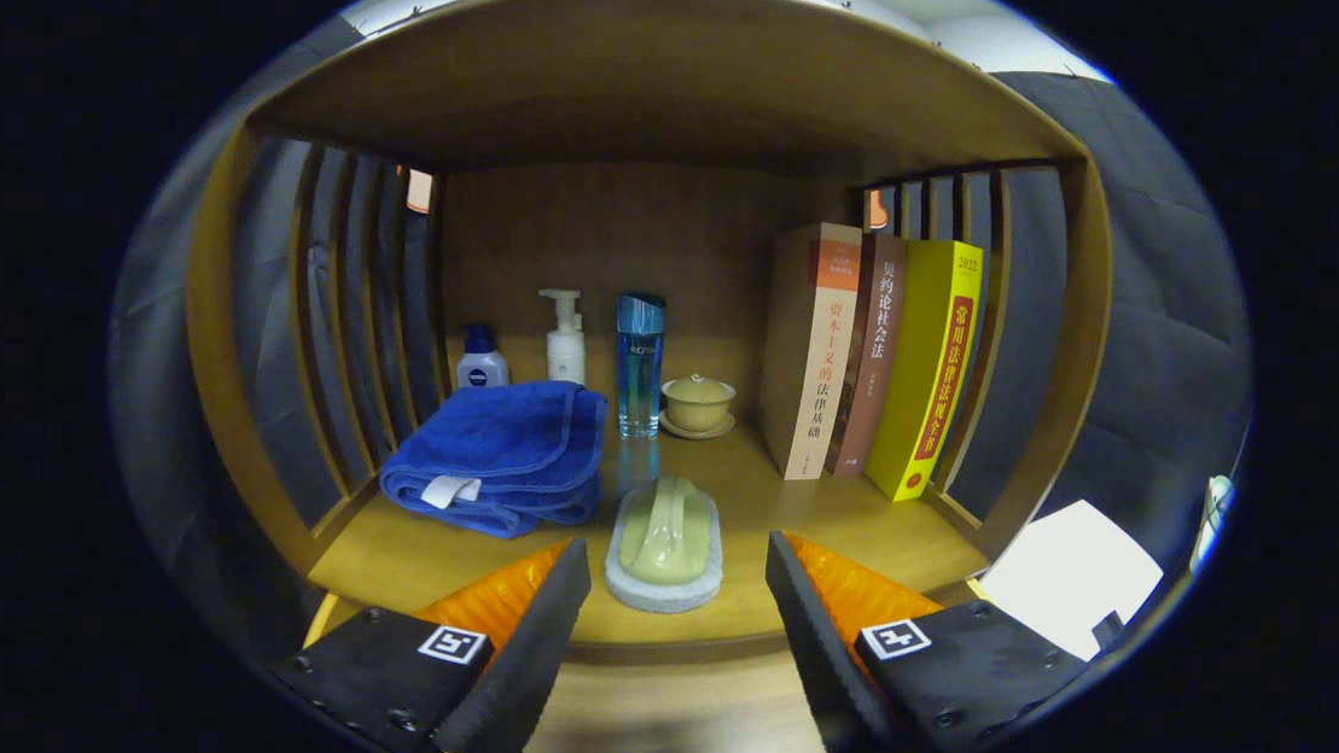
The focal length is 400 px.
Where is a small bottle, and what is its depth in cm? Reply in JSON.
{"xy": [482, 361], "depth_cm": 41.6}
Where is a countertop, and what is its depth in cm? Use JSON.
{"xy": [855, 530], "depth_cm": 28.6}
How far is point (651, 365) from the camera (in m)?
0.43
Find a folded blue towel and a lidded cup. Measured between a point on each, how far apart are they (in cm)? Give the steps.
Folded blue towel: at (500, 454), depth ≈ 28.2 cm
Lidded cup: at (698, 406), depth ≈ 41.5 cm
Difference in the image plane ≈ 16.5 cm
Depth difference = 41.5 − 28.2 = 13.3 cm
Distance = √(difference in the image plane² + depth difference²) = √(16.5² + 13.3²) = 21.2 cm
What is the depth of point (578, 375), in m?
0.45
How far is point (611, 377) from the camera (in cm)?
47.8
